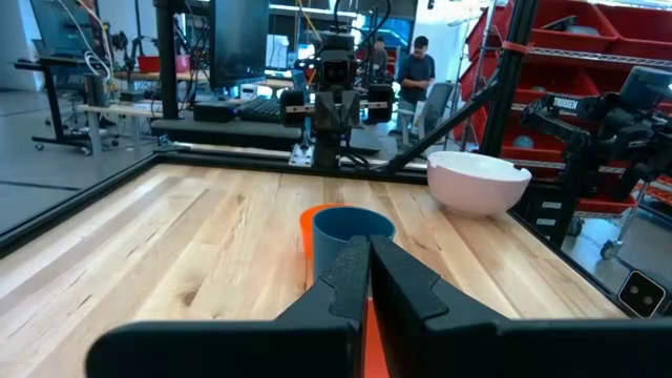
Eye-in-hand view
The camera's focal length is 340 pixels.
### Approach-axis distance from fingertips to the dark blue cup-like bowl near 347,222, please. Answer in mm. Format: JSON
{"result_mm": 231}

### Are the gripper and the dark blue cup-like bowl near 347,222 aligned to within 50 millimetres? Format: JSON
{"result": false}

